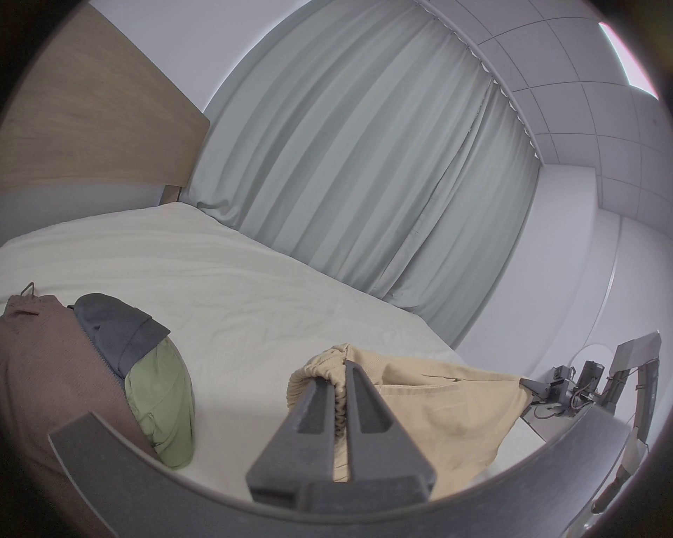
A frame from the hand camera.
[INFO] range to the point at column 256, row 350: 12.5 inches.
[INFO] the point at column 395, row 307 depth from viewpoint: 54.9 inches.
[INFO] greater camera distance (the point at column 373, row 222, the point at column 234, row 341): The point at column 373, row 222.
